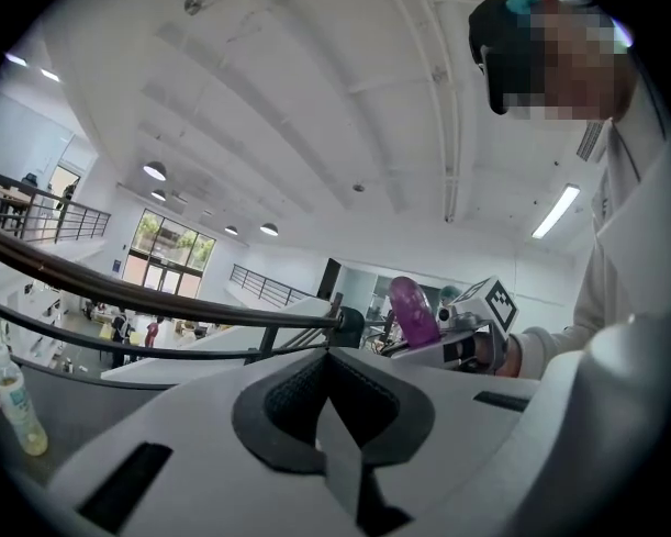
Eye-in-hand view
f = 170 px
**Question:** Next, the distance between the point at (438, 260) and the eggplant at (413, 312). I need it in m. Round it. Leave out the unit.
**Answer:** 3.5

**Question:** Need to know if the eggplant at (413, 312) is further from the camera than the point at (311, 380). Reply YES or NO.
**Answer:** YES

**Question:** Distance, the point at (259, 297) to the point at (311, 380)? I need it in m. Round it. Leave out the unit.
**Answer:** 5.2

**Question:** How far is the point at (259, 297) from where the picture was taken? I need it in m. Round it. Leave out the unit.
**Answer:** 4.7

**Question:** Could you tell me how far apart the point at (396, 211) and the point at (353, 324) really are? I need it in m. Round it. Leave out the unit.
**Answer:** 3.3

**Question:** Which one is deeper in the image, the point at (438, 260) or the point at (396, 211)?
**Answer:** point at (396, 211)

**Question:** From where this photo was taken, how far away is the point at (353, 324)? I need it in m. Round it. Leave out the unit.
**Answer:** 1.2

